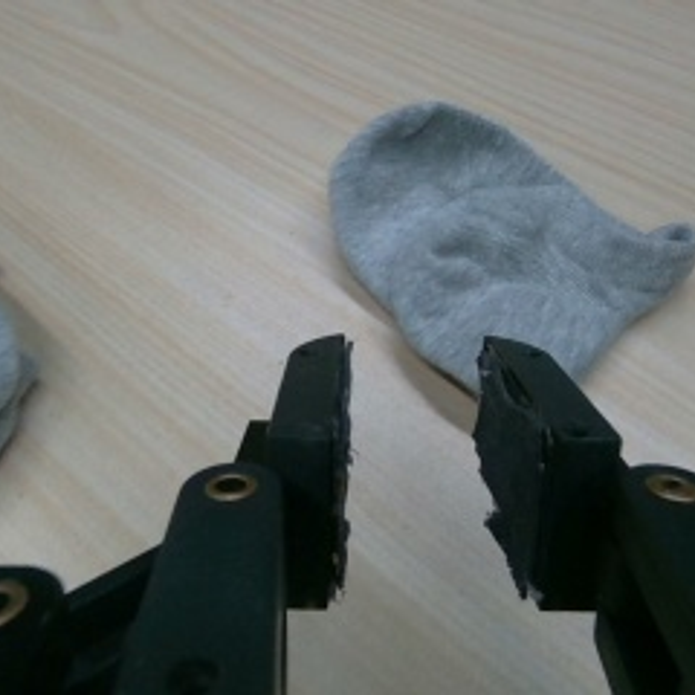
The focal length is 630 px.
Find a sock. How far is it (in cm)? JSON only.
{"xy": [487, 253], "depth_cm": 17.6}
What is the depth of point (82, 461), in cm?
15.5
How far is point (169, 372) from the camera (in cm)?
16.9
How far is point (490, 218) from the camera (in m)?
0.178
